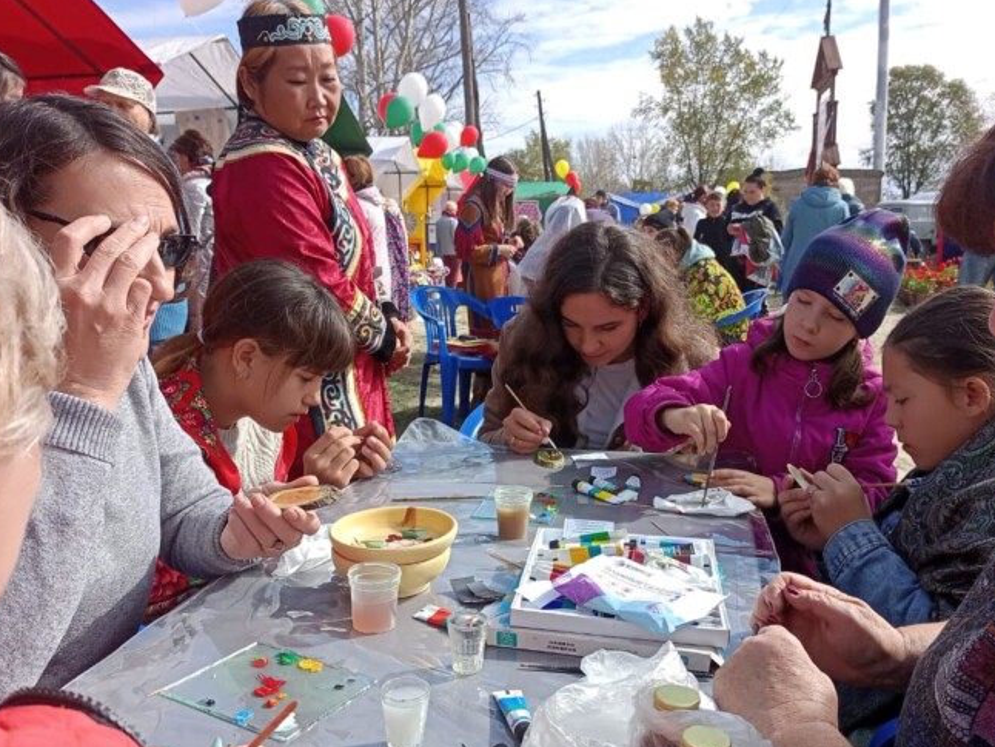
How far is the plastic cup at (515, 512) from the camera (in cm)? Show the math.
Edge pixels: (513, 485), (513, 540)
Actual size ≈ 13.6 cm
Size in pixels = 540 - 485 = 55 px
Focal length ≈ 780 px
Distance = focal length × actual size / size in pixels = 780 × 13.6 / 55 = 192.9 cm
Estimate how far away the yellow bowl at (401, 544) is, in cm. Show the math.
Edge pixels: (329, 537), (456, 537)
Actual size ≈ 28.6 cm
Size in pixels = 456 - 329 = 127 px
Distance = focal length × actual size / size in pixels = 780 × 28.6 / 127 = 175.7 cm
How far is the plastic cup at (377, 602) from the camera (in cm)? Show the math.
Edge pixels: (374, 562), (374, 634)
Actual size ≈ 13.7 cm
Size in pixels = 634 - 562 = 72 px
Distance = focal length × actual size / size in pixels = 780 × 13.7 / 72 = 148.4 cm
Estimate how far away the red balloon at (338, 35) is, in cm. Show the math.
Edge pixels: (330, 13), (342, 57)
Actual size ≈ 32.3 cm
Size in pixels = √((342 - 330)² + (57 - 13)²) = 46 px
Distance = focal length × actual size / size in pixels = 780 × 32.3 / 46 = 547.7 cm
